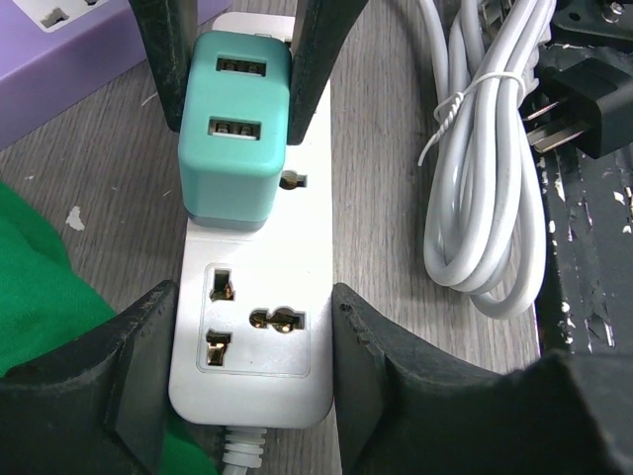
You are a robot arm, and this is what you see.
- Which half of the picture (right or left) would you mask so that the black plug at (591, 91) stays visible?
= left
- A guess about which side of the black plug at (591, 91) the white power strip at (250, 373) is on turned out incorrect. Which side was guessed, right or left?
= right
